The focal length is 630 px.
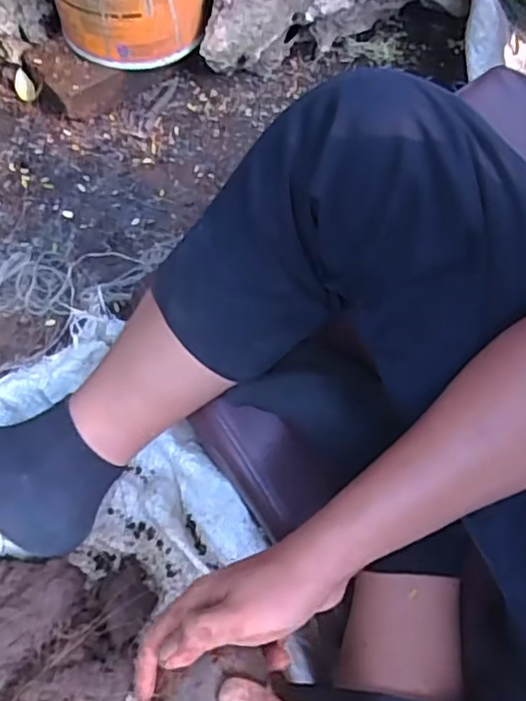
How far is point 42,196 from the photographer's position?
69.8cm

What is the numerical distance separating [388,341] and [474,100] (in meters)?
0.331

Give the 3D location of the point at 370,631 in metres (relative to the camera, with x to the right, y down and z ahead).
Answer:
(0.080, 0.206, 0.486)

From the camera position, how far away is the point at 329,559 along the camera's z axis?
0.410 metres

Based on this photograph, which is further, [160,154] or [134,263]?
[160,154]

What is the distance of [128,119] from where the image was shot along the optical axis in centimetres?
76.5

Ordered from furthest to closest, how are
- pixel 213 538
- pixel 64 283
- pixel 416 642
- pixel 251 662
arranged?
pixel 64 283
pixel 213 538
pixel 416 642
pixel 251 662

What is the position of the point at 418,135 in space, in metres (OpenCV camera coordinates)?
(0.099, -0.136, 0.384)

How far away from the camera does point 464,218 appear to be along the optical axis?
15.23 inches

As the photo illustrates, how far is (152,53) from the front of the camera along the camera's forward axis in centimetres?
71.3

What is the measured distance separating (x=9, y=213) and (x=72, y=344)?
180 mm

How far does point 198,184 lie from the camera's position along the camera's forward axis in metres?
0.717

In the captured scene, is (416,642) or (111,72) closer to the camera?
(416,642)

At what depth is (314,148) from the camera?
39.7 centimetres

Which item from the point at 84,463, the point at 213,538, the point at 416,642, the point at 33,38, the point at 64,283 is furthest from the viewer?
the point at 33,38

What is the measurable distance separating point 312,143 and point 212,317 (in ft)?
0.466

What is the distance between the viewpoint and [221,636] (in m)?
0.397

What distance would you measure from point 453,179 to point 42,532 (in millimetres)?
431

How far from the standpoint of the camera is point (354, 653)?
48.3 centimetres

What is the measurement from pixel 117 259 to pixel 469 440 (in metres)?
0.438

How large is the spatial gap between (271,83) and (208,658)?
2.118 feet

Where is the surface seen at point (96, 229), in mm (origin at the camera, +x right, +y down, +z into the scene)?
(-181, -133, 688)

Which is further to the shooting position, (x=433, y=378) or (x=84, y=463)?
(x=84, y=463)
